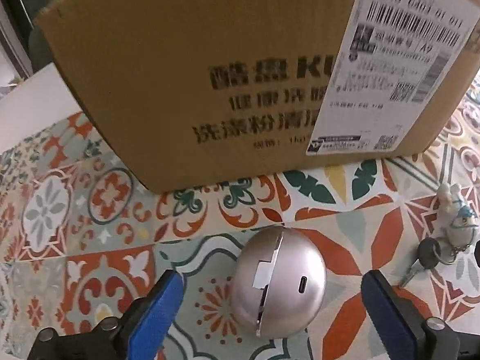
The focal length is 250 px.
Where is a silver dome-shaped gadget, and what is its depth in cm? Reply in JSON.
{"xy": [279, 283], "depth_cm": 12.3}
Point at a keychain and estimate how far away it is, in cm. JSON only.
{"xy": [455, 214], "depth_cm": 14.8}
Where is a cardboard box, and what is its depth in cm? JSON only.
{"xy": [234, 50], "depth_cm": 8.7}
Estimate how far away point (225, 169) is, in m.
0.164
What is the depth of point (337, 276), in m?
0.153
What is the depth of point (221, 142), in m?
0.137
